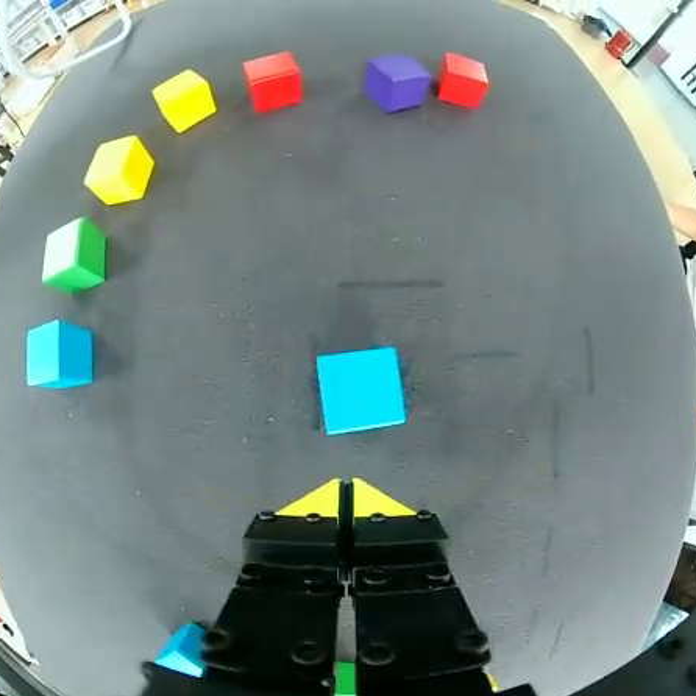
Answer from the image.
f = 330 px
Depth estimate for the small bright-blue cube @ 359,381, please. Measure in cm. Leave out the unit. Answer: 12.3
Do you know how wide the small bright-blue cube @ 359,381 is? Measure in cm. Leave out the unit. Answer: 3.1
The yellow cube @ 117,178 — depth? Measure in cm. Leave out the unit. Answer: 12.5
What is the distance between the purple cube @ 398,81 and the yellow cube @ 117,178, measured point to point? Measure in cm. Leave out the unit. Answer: 17.2
